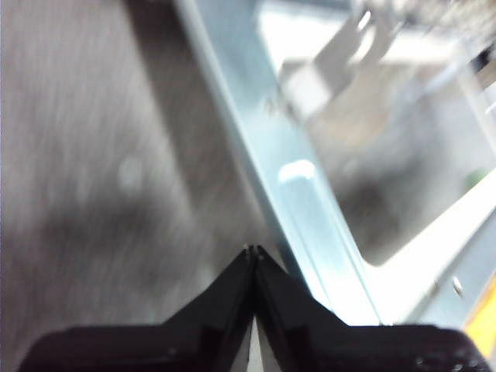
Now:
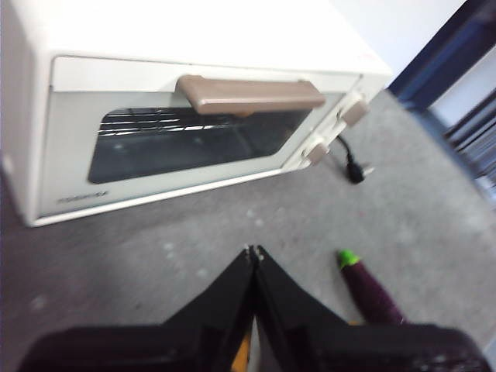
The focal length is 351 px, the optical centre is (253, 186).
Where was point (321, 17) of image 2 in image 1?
out of view
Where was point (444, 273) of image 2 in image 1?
out of view
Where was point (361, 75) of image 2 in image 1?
out of view
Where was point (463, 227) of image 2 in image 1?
out of view
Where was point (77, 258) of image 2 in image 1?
[158, 98]
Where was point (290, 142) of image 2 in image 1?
out of view
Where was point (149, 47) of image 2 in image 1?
out of view
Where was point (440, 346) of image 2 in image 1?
on the gripper
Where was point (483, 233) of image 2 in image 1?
out of view
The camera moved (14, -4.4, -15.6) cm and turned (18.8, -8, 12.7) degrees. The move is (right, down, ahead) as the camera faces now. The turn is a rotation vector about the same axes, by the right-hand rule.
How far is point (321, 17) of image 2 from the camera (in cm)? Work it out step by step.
In image 1: out of view, so can't triangulate
Depth by eye: about 40.2 cm
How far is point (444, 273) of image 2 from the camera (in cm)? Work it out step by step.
In image 1: out of view, so can't triangulate
Depth by eye: about 57.9 cm
